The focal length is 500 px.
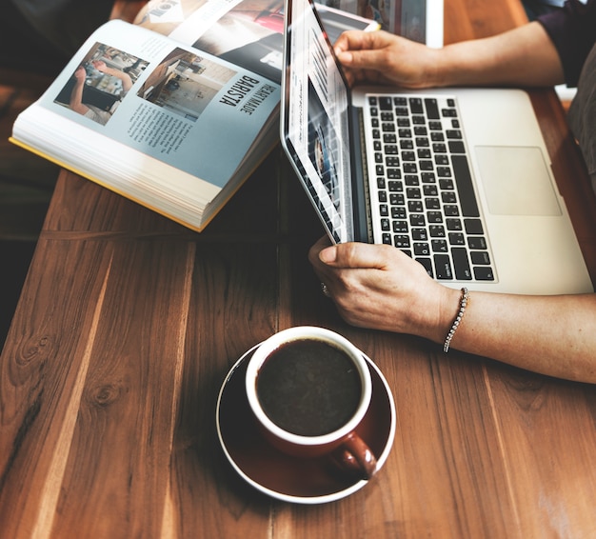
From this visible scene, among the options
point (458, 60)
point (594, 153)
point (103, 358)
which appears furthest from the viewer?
point (458, 60)

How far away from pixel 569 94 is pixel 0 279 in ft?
5.32

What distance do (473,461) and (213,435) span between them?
0.28 meters

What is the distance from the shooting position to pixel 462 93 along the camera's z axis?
0.89 metres

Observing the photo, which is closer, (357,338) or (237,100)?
(357,338)

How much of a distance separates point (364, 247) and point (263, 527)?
32 cm

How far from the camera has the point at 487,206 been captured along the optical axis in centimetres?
73

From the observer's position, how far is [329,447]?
0.45m

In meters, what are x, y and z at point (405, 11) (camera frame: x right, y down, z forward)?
(0.20, -0.47, 0.92)

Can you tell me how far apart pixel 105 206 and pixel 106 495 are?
1.32 ft

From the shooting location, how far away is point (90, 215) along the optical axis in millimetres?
726

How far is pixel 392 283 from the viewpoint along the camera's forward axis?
1.97 feet

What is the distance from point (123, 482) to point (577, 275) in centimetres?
60

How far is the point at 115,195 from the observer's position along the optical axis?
74 centimetres

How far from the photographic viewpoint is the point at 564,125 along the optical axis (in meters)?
0.84

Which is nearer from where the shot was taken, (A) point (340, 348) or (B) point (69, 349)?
(A) point (340, 348)

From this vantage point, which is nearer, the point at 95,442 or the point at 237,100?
the point at 95,442

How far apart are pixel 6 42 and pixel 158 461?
1.21 m

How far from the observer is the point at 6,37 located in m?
1.24

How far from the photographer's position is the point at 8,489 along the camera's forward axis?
52 centimetres

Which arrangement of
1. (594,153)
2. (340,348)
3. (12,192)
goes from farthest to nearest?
(12,192) → (594,153) → (340,348)

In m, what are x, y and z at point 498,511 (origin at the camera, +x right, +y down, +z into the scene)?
(0.20, 0.25, 0.51)

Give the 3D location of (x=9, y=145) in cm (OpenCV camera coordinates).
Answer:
(-72, -31, 125)
